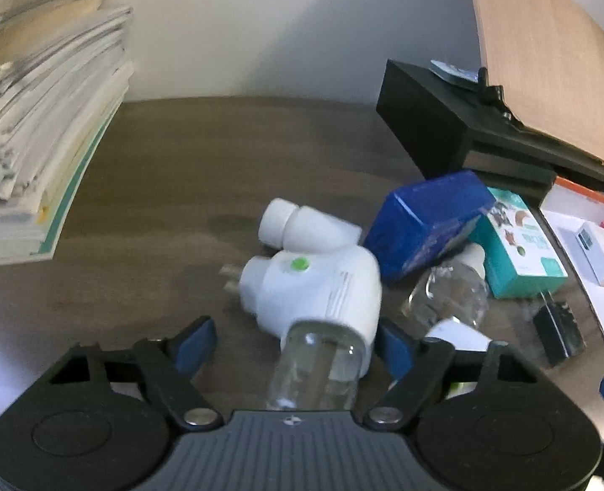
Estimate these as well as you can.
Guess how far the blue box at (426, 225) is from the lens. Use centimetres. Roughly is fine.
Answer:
15 cm
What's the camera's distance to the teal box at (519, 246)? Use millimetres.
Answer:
195 mm
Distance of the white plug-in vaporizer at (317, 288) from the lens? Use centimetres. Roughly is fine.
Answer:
12 cm
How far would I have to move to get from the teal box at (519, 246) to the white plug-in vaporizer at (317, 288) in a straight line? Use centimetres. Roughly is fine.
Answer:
17 cm
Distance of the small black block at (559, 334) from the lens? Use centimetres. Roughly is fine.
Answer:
16 cm
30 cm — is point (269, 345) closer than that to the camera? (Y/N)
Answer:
Y
